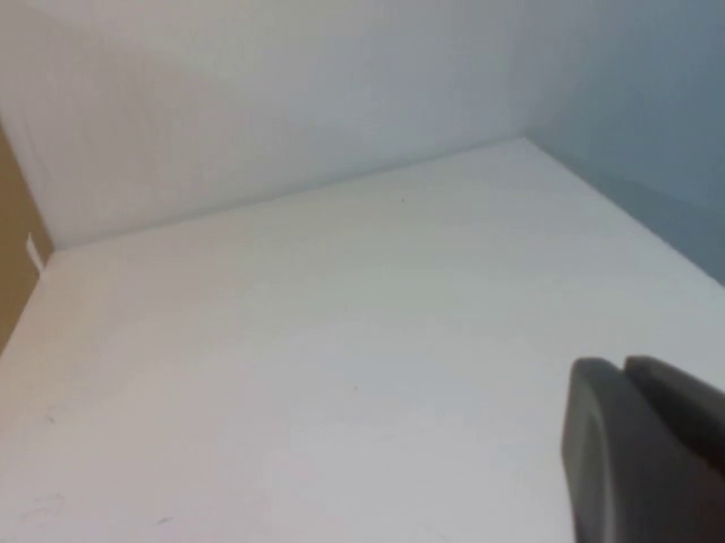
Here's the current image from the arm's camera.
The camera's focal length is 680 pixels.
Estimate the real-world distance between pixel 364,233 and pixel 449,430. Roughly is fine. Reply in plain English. The estimated distance from pixel 449,430 to pixel 364,233 is 12 in.
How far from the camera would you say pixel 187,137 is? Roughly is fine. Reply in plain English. From the viewpoint of this photo, pixel 187,137 is 28 in away.
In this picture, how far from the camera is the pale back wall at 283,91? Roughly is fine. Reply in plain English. The pale back wall at 283,91 has a depth from the camera of 28 in.
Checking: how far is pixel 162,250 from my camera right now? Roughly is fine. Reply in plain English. Seen from the camera, pixel 162,250 lies at a depth of 28 in.
